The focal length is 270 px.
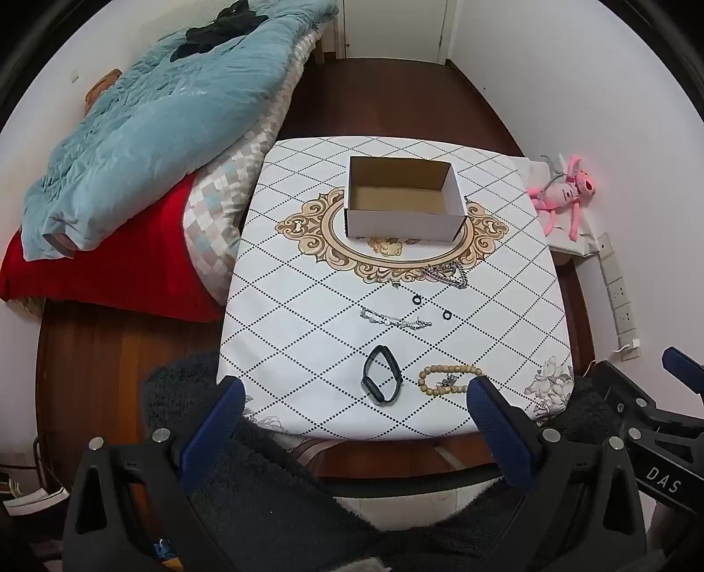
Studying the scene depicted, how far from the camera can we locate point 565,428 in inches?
10.94

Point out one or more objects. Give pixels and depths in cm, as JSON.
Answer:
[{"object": "table", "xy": [282, 273], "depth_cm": 40.1}]

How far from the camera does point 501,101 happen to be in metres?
1.060

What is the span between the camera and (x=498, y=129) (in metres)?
1.181

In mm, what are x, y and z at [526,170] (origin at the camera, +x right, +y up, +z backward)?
(667, 495, -799)

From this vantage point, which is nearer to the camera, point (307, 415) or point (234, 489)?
point (234, 489)

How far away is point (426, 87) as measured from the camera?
1.381m

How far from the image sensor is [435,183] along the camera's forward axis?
0.441 m

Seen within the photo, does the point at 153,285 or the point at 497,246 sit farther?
the point at 153,285

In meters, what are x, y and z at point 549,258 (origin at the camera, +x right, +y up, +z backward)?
(0.370, 0.078, -0.410)

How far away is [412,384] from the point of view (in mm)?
344

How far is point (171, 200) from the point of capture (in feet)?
1.264

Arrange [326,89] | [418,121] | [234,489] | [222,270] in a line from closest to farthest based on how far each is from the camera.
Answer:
[234,489] → [222,270] → [418,121] → [326,89]

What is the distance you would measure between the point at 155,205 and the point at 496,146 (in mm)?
1540

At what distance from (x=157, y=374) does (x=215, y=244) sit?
9.65 inches

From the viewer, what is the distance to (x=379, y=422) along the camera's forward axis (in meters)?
0.327

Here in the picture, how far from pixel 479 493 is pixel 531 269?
0.382m

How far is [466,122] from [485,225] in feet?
4.165
